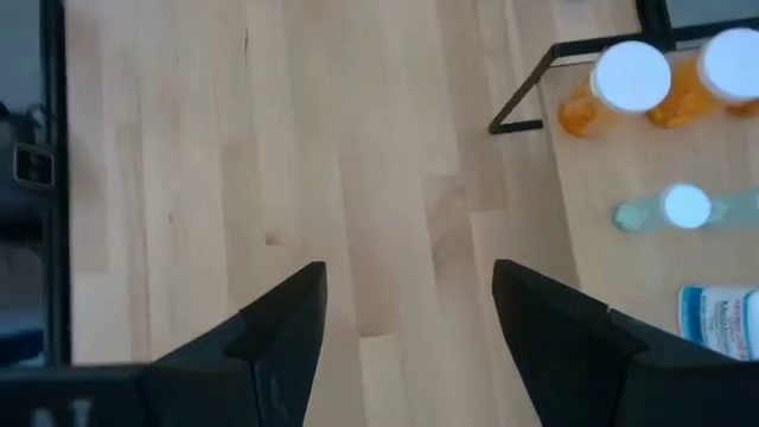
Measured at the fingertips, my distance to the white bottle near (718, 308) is twenty-five centimetres.
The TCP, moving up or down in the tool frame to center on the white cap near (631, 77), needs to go five centimetres up.
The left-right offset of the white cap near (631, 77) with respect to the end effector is fourteen centimetres to the right.
